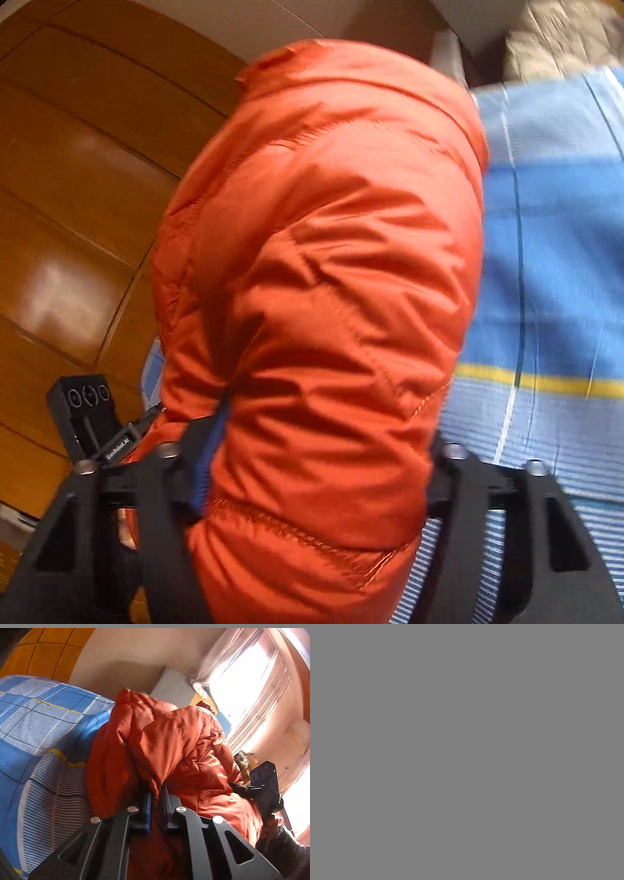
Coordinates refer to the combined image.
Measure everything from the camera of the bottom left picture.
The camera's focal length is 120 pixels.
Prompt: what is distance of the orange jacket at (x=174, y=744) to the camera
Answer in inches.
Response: approx. 4.5 in

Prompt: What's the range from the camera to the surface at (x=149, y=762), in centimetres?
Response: approx. 10.2 cm

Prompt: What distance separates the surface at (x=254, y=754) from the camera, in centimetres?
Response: approx. 209.9 cm

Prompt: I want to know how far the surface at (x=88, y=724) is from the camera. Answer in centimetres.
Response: approx. 22.7 cm

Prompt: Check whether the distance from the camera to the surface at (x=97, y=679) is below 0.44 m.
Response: no

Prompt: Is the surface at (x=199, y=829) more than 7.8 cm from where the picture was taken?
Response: no

